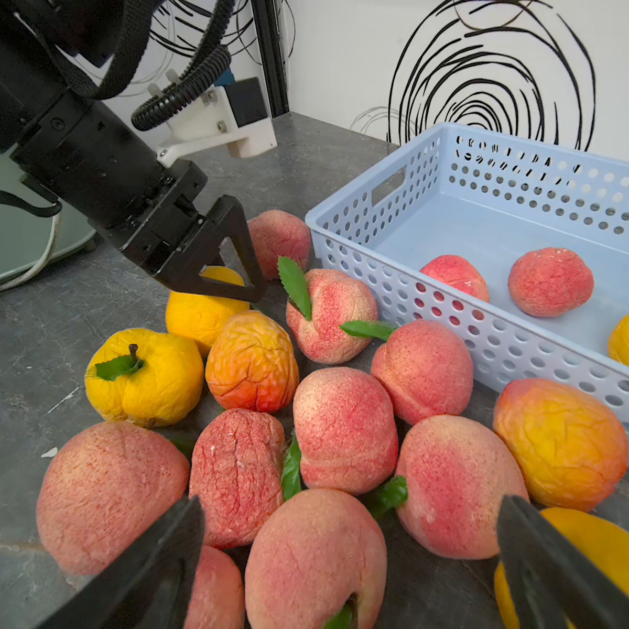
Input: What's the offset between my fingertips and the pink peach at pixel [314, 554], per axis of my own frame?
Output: 0.6 inches to the left, 2.6 inches down and 1.2 inches forward
